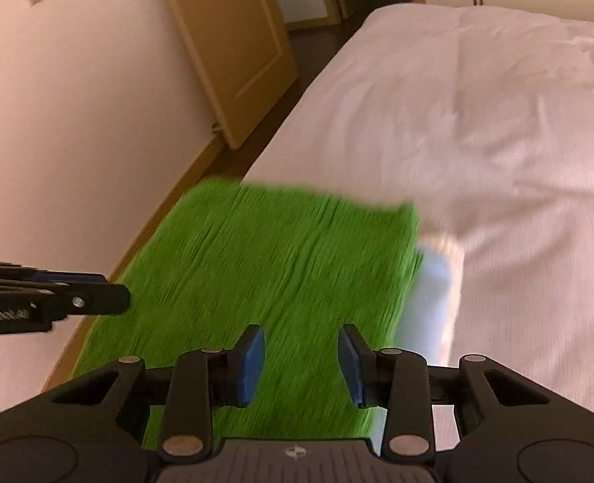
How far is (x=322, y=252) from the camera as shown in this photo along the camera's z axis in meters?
0.23

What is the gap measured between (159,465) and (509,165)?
0.43m

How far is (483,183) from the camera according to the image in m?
0.37

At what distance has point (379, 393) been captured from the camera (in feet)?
0.31

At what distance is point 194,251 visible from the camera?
25.4 cm

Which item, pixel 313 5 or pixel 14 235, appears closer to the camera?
pixel 14 235

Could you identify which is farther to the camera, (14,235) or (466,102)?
(14,235)

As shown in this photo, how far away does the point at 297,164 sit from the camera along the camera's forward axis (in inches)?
18.71

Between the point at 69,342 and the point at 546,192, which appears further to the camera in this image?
the point at 69,342

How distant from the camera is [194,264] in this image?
0.804ft

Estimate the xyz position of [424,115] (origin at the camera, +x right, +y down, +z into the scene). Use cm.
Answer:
(16.8, -16.7, 46.7)

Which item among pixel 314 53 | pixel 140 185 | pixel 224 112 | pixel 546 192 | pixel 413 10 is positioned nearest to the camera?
pixel 546 192

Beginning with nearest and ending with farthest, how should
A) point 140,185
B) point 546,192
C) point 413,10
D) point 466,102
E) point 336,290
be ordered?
point 336,290 → point 546,192 → point 466,102 → point 413,10 → point 140,185

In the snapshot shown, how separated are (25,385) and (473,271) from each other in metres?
1.24

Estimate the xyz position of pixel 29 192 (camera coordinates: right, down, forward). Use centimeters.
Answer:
(-77.4, -14.6, 90.4)

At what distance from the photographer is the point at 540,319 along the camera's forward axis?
276 millimetres

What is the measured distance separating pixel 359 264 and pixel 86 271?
1158 millimetres

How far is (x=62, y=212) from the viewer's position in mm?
1019

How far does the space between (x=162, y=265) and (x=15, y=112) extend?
0.97 metres

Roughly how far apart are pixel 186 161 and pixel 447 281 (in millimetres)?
1375

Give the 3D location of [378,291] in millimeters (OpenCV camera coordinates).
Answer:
(45, 28, 209)

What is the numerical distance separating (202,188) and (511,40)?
735 mm

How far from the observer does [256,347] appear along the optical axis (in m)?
0.11
